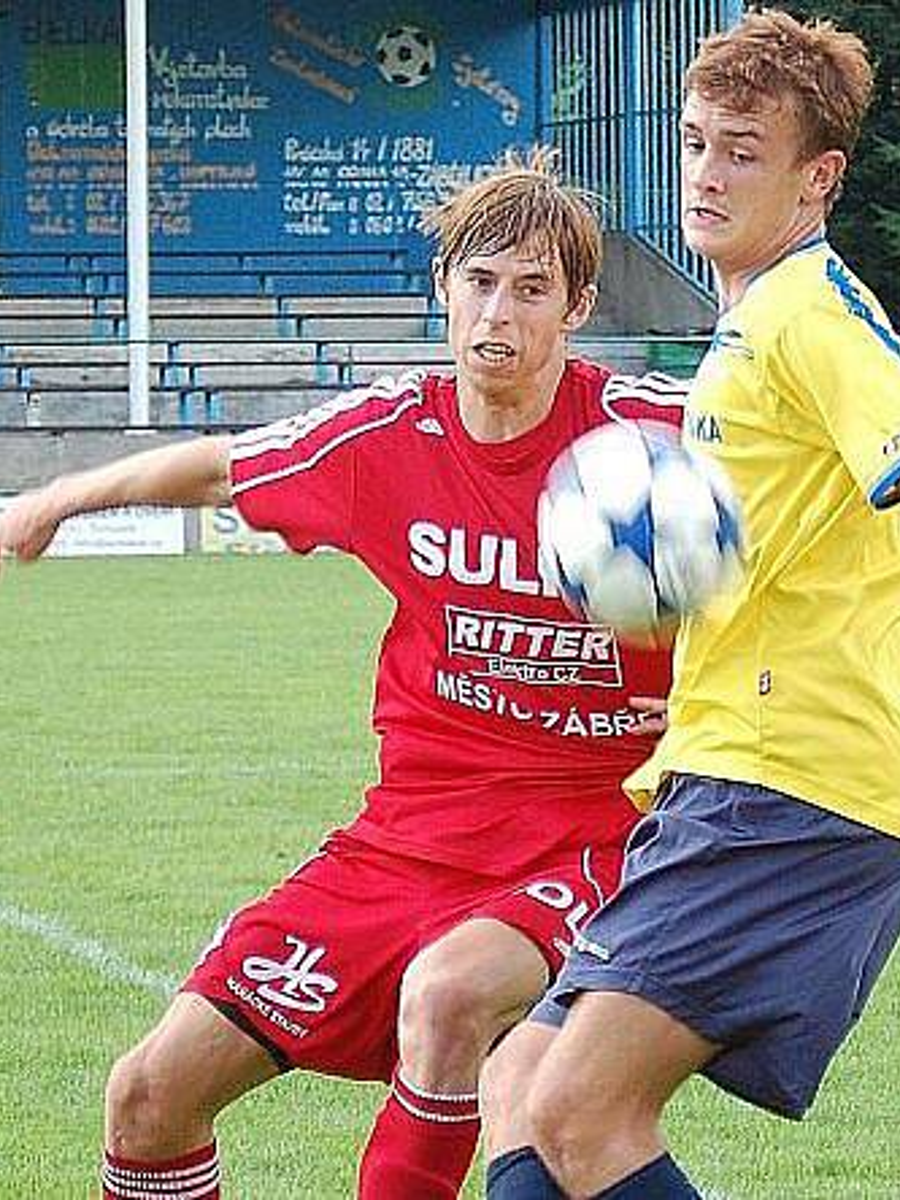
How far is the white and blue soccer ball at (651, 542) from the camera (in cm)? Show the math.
Endpoints: (639, 420), (639, 637)
Real size ≈ 28.6 cm
Apparent size = 637 - 420 = 217 px
Focal length ≈ 3320 px
Depth = focal length * real size / apparent size = 3320 * 28.6 / 217 = 437.6 cm
